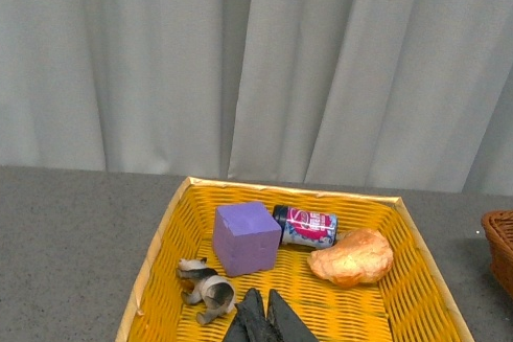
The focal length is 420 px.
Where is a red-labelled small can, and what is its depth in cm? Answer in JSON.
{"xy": [312, 229], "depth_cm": 49.6}
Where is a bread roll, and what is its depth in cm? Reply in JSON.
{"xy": [360, 258], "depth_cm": 44.3}
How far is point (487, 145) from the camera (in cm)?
66.5
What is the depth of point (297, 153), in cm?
65.7
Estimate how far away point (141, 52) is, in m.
0.581
